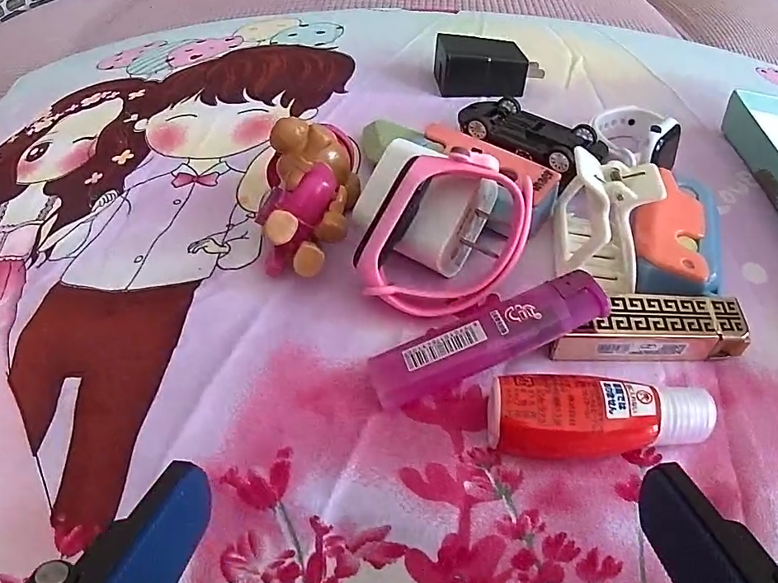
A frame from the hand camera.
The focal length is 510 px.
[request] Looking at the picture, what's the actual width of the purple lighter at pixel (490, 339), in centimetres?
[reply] 2.0 cm.
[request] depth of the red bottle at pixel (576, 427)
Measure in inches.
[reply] 5.5 in.
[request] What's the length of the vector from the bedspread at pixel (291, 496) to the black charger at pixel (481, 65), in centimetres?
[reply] 24.8 cm.
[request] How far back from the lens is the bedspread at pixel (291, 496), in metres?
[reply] 0.140 m.
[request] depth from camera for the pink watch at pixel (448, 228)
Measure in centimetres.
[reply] 18.0 cm.
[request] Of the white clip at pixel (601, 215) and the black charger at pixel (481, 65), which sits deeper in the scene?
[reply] The black charger.
